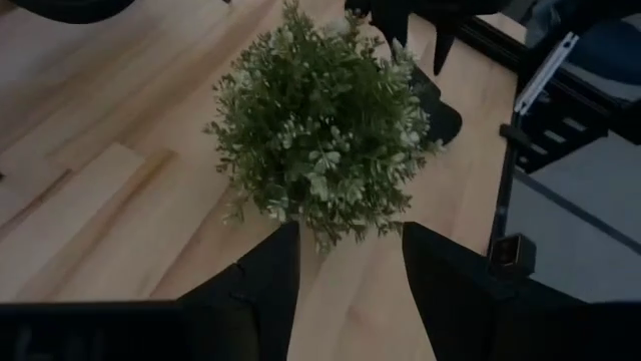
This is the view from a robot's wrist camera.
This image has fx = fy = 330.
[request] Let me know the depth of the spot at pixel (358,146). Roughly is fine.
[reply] 22cm
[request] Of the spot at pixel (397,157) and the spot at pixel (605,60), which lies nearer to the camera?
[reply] the spot at pixel (397,157)
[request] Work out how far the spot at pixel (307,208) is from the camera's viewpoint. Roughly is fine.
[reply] 24cm
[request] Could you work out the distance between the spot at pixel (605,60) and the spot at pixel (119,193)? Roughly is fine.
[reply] 199cm
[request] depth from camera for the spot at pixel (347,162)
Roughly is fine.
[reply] 22cm
